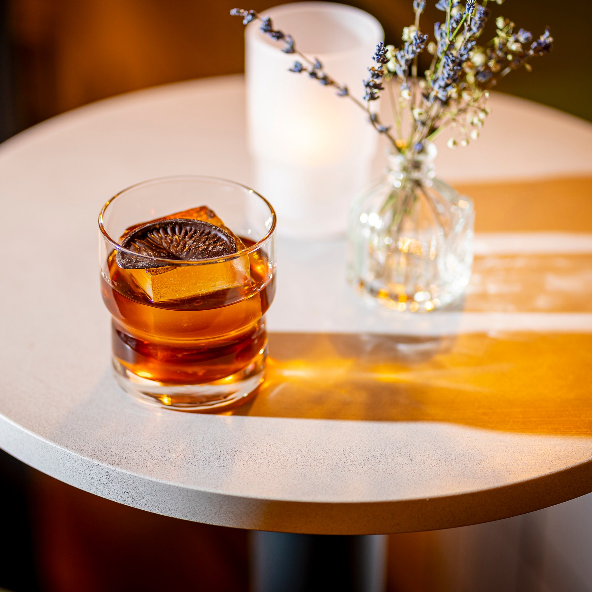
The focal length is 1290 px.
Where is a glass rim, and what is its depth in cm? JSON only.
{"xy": [182, 260], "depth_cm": 58.8}
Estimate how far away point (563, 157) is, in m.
0.852
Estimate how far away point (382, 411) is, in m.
0.636
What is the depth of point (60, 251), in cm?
76.7
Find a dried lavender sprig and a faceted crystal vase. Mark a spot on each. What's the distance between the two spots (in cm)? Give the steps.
Dried lavender sprig: at (312, 65), depth ≈ 66.8 cm
Faceted crystal vase: at (411, 237), depth ≈ 72.3 cm
Difference in the image plane ≈ 10.6 cm
Depth difference = 72.3 - 66.8 = 5.5 cm
Straight-line distance = √(difference in the image plane² + depth difference²) = √(10.6² + 5.5²) = 11.9 cm
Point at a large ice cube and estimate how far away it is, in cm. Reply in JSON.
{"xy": [192, 273], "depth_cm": 59.5}
